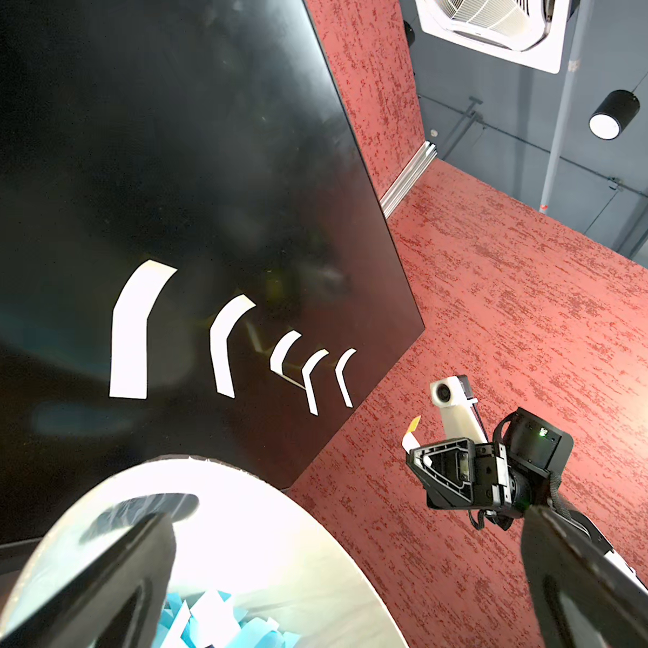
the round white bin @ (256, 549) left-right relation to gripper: Left.
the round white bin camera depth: 11.9 inches.
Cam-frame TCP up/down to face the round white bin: Down.
